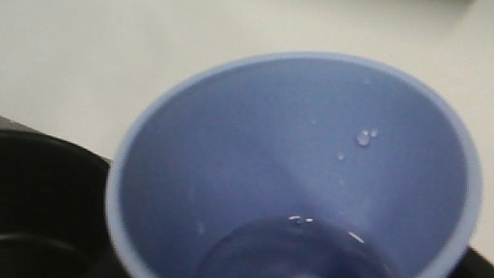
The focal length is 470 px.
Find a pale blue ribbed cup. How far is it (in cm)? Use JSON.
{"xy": [250, 141], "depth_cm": 15.0}
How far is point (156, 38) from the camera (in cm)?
47.2
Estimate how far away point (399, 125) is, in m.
0.134
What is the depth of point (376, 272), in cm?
15.4
